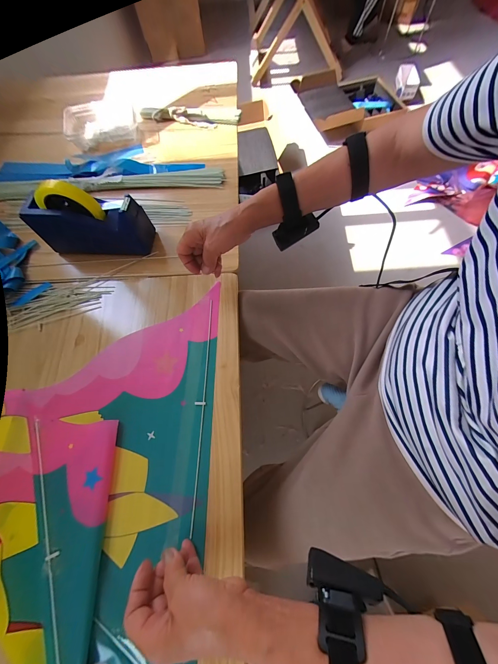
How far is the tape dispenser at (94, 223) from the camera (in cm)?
47.1
